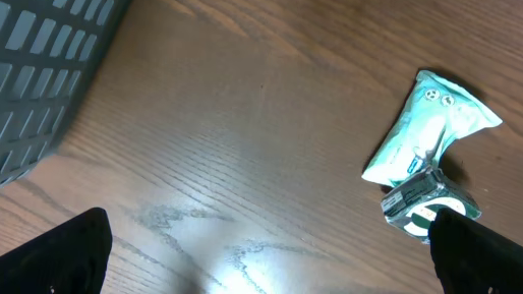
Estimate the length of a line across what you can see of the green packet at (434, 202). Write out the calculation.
True span ≈ 6.9 cm
Opposite edges: (395, 226), (460, 187)
Apparent span = √((460 - 395)² + (226 - 187)²) = 76 px
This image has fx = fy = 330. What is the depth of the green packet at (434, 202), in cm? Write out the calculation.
Depth = focal length · true span / apparent span = 330 · 6.9 / 76 = 30.0 cm
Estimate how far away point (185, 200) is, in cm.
34.5
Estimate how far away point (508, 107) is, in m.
0.34
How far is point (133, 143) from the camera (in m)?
0.34
